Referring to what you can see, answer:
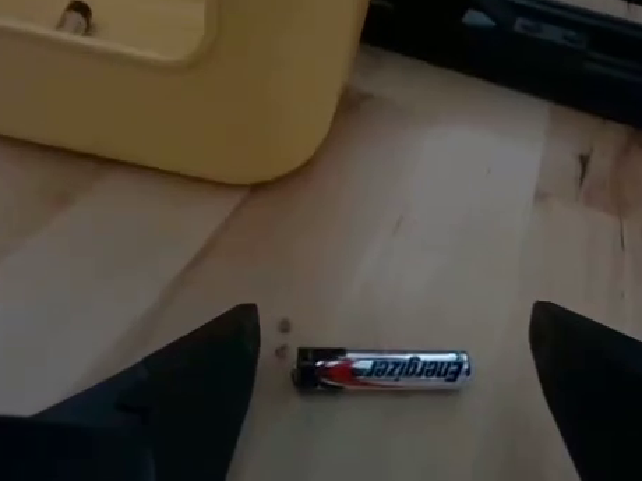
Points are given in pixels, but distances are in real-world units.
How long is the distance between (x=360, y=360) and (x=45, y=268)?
0.093 m

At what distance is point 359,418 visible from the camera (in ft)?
0.361

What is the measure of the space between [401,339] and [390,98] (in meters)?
0.122

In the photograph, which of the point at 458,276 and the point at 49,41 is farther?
the point at 458,276

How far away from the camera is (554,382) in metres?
0.090

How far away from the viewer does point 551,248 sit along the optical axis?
0.152 meters

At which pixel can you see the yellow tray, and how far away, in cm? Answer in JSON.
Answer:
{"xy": [170, 87], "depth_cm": 12.2}

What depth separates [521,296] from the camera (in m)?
0.138

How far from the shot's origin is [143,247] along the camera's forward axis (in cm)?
14.0

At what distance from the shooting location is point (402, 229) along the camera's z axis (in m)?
0.153

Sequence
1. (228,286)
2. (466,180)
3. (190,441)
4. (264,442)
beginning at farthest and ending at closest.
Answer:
(466,180)
(228,286)
(264,442)
(190,441)

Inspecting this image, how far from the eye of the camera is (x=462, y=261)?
0.145 m

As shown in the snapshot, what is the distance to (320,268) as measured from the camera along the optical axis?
140 millimetres

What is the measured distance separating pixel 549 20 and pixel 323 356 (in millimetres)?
230

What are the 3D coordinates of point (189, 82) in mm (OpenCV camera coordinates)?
(-34, -41, 120)

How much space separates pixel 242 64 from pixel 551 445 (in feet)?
0.402

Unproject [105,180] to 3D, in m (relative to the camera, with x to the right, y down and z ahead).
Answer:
(-0.073, -0.020, 0.157)

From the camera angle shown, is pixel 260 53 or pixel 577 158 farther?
pixel 577 158
